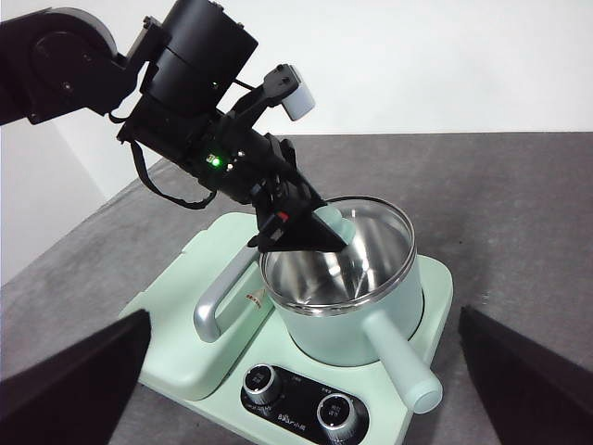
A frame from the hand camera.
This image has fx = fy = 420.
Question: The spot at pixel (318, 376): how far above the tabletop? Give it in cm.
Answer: 5.3

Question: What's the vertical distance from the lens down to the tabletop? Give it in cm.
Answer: 41.8

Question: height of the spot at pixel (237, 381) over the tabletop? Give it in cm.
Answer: 5.4

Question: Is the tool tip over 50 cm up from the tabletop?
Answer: No

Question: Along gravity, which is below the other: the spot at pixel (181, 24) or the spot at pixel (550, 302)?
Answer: spot at pixel (550, 302)

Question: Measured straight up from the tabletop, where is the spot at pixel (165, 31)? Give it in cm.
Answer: 37.1

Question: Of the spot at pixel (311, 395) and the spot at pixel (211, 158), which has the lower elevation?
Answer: spot at pixel (311, 395)

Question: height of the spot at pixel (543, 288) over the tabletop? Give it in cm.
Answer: 0.0

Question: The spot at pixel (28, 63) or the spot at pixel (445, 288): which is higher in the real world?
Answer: spot at pixel (28, 63)

